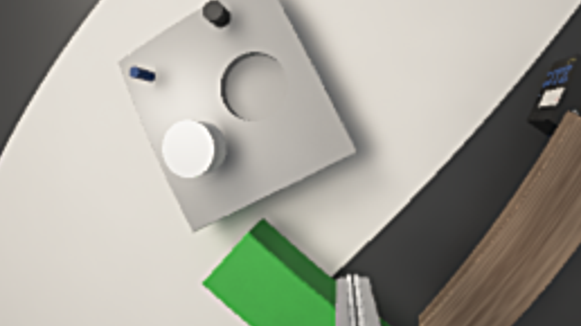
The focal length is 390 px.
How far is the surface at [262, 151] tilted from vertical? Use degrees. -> ~90 degrees
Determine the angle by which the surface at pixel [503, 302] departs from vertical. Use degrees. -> ~78 degrees
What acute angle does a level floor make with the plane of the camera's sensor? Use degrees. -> ~10 degrees
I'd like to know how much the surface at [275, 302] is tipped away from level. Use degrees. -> ~0 degrees
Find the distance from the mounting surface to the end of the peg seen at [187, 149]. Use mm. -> ~17 millimetres
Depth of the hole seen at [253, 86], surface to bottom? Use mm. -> ~8 millimetres
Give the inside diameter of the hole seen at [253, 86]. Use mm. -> ~33 millimetres
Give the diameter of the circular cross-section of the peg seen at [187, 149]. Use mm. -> ~25 millimetres
